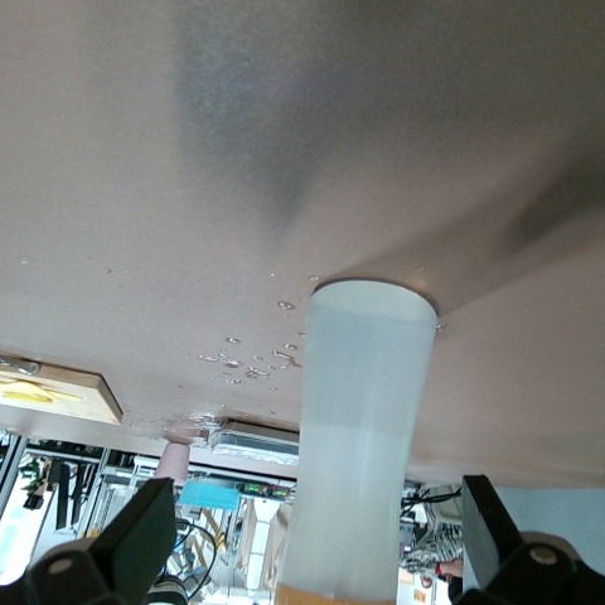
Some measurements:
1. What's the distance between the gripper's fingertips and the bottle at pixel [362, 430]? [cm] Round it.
6 centimeters
